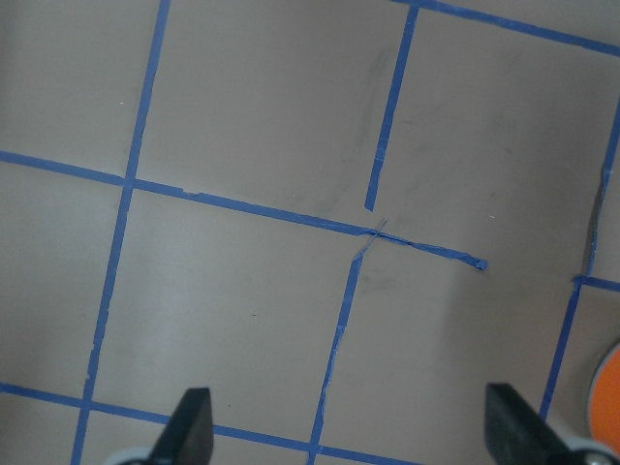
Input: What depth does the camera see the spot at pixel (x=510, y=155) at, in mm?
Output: 467 mm
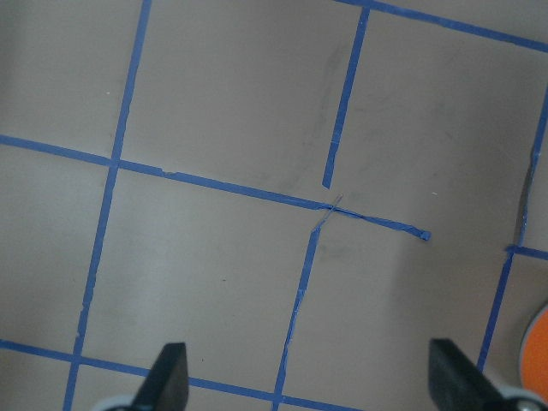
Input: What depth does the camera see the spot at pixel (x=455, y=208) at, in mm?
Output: 474 mm
